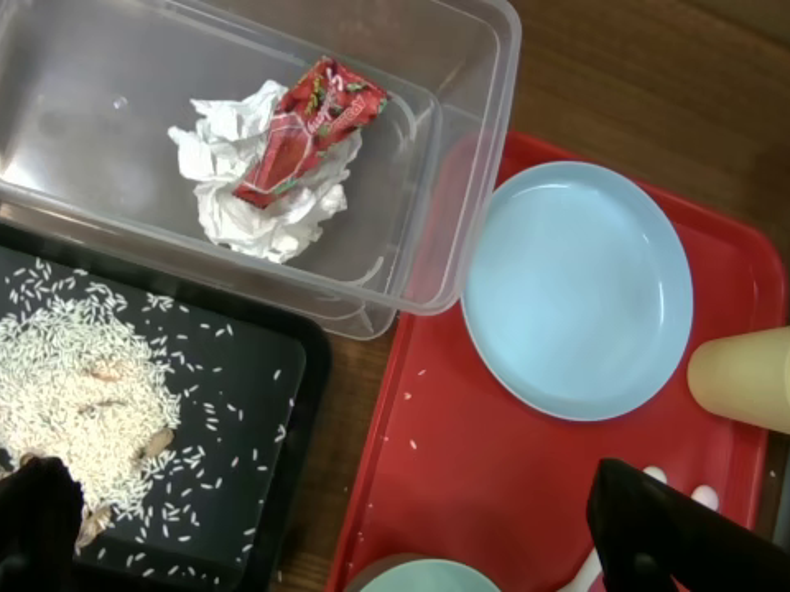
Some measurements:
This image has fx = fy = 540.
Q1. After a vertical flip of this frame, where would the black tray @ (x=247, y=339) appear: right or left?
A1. left

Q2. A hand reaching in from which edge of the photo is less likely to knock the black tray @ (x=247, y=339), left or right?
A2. right

